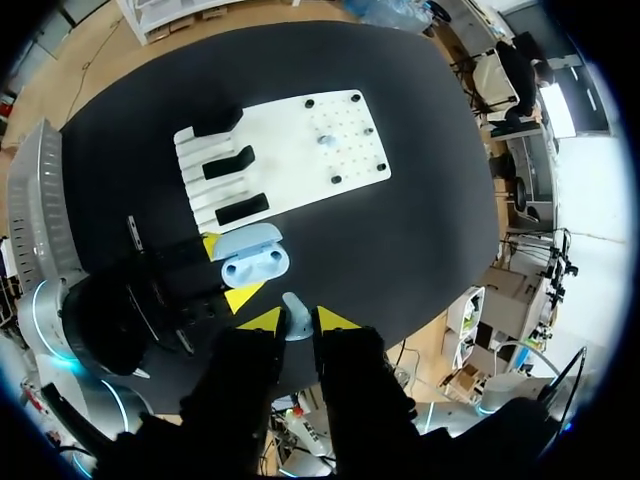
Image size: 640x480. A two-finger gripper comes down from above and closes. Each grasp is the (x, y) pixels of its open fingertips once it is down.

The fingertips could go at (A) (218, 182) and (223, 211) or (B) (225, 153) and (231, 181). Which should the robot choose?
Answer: B

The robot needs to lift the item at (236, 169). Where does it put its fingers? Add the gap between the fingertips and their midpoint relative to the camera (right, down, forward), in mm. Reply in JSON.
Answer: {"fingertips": [[225, 151], [234, 181]], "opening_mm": 42, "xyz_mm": [-98, -84, 246]}

